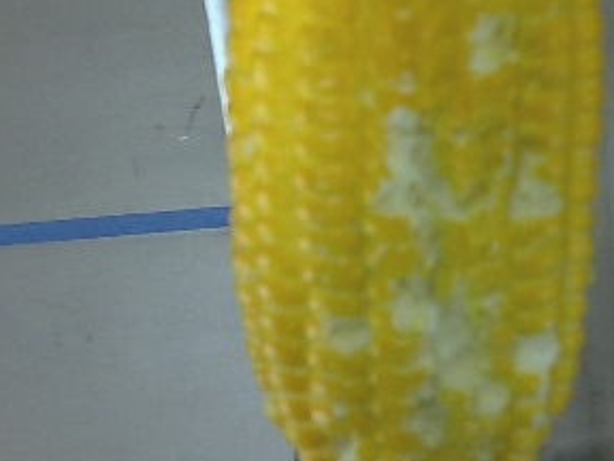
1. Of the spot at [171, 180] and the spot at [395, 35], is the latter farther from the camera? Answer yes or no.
no
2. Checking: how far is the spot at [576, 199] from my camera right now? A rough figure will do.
13 centimetres
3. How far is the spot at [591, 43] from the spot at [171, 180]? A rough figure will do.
34 centimetres
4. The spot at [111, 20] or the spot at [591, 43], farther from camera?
the spot at [111, 20]
